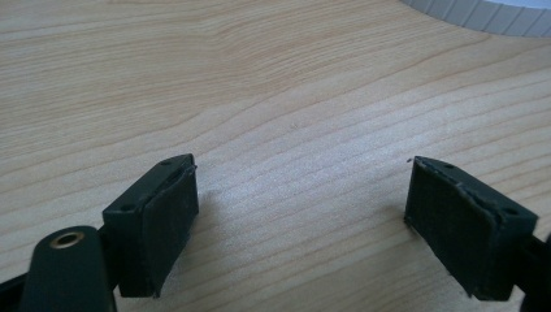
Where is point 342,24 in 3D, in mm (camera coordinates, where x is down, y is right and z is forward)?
(-76, 38, 161)

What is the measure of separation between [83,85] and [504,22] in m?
0.222

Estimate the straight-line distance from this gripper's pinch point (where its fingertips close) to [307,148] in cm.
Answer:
1.5

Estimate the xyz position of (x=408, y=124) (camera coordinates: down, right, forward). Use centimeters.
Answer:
(-1.5, 6.2, 13.0)

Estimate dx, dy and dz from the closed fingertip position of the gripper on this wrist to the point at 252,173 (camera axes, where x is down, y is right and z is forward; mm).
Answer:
(0, -19, 4)

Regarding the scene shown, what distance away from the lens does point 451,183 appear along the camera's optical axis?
73 mm

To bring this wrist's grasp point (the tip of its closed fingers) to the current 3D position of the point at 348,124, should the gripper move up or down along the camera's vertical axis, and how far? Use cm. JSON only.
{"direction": "up", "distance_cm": 2.2}

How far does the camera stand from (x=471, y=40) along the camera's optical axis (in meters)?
0.156

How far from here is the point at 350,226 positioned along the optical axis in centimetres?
10.9

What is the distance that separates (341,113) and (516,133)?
0.267ft

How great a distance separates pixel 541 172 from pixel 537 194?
0.012 meters

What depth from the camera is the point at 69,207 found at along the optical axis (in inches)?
4.30

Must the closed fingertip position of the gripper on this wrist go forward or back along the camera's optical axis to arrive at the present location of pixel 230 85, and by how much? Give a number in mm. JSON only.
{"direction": "forward", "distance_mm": 25}

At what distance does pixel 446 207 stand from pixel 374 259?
38 mm

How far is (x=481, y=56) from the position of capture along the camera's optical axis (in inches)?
5.89

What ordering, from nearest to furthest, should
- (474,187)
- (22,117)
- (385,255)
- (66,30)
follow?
(474,187)
(385,255)
(22,117)
(66,30)

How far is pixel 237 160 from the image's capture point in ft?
0.394

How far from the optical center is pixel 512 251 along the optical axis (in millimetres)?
62

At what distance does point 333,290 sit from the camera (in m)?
0.098

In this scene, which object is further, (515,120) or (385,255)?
(515,120)

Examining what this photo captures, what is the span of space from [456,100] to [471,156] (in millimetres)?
31

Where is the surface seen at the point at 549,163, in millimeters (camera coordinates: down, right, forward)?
(3, 120, 123)

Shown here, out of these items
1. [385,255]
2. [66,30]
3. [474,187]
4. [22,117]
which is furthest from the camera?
[66,30]

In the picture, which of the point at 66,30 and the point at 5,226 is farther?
the point at 66,30

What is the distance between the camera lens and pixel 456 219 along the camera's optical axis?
0.072m

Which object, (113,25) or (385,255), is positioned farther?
(113,25)

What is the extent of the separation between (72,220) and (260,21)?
13.4cm
